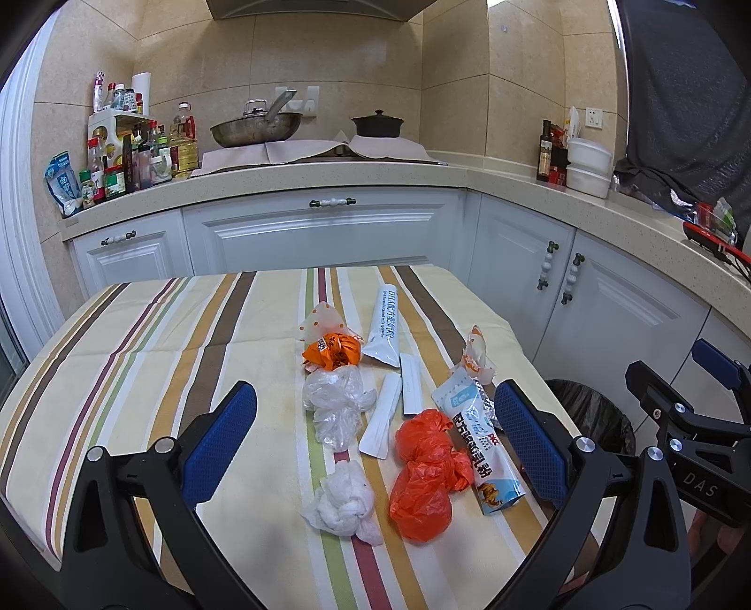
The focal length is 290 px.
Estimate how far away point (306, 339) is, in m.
0.30
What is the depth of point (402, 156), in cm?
79.5
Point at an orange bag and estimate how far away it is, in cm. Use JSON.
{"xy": [436, 468], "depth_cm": 15.6}
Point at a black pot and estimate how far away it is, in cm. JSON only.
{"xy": [376, 125], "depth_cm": 86.9}
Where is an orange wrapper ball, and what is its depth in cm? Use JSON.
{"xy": [337, 350], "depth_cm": 27.5}
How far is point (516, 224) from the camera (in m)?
0.66
